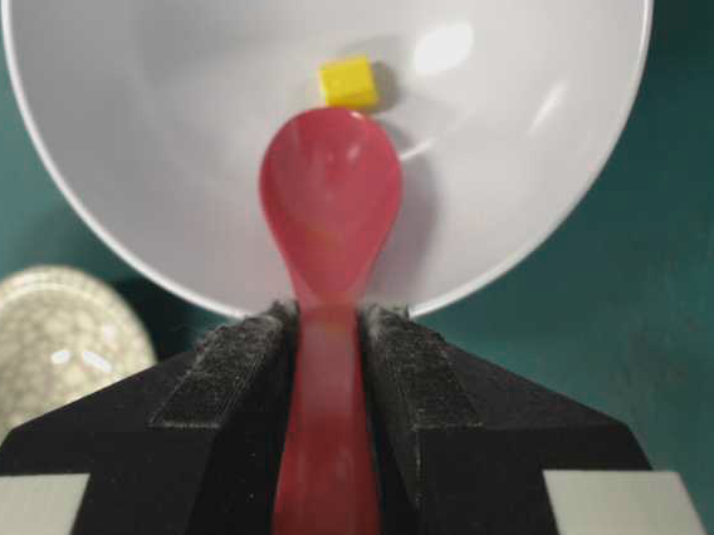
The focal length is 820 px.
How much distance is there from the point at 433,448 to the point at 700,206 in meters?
0.196

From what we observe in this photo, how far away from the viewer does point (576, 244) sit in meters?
0.258

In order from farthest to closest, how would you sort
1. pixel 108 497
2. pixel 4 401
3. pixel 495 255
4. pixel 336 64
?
1. pixel 4 401
2. pixel 336 64
3. pixel 495 255
4. pixel 108 497

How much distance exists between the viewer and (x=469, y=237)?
20.8cm

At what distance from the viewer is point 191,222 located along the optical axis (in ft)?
0.721

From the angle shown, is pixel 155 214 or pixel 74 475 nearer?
pixel 74 475

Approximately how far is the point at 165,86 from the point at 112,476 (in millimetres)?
169

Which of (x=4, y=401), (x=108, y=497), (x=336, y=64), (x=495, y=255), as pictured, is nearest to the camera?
(x=108, y=497)

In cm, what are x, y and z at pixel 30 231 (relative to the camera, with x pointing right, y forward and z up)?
(-11.1, 27.5, 1.2)

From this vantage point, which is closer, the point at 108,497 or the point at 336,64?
the point at 108,497

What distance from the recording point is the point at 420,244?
0.215 metres

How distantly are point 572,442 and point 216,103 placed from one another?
7.01 inches

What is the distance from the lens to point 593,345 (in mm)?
265

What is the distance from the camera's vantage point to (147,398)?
0.321 ft

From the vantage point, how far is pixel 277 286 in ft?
0.699

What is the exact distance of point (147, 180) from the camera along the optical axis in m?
0.218

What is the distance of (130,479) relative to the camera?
0.079 m

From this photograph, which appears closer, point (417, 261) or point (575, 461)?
point (575, 461)

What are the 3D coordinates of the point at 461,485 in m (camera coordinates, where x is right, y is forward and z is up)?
(0.010, 0.079, -0.021)

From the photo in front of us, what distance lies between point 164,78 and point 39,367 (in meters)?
0.110

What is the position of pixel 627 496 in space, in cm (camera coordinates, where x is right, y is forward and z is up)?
(2.6, 7.7, -2.2)

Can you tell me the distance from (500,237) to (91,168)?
104 millimetres
